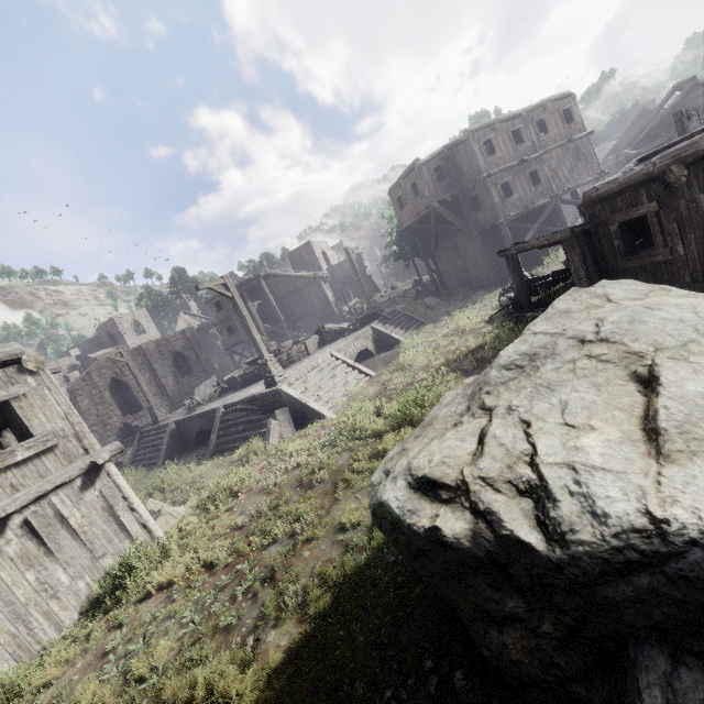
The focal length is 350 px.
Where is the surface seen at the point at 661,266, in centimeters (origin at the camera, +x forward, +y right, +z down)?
(867, 763, -210)

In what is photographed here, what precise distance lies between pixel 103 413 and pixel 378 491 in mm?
35864

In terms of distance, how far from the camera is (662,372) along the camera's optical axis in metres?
3.46

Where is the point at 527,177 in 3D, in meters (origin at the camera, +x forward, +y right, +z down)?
(22.25, 11.09, -11.02)

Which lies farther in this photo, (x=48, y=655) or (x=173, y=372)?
(x=173, y=372)

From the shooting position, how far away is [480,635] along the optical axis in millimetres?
3037

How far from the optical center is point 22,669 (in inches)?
244

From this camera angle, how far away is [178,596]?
21.1 ft

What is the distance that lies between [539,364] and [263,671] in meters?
4.84

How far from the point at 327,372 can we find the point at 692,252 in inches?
459

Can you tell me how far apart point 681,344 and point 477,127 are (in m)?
22.3

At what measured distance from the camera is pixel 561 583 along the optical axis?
2541mm

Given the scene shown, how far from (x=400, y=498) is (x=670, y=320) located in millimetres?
4063

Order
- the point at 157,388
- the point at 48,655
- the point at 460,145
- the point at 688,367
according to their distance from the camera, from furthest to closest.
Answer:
the point at 157,388 > the point at 460,145 > the point at 48,655 > the point at 688,367

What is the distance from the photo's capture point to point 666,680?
2.21 meters

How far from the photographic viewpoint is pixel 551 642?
271 cm

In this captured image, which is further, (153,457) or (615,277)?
(153,457)

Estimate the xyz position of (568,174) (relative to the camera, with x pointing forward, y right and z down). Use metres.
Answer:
(23.03, 14.14, -11.62)

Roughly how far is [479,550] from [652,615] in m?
1.09

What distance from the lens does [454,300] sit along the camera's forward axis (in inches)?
990

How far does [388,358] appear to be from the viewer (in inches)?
687

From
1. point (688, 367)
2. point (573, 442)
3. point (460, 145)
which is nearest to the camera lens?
point (573, 442)
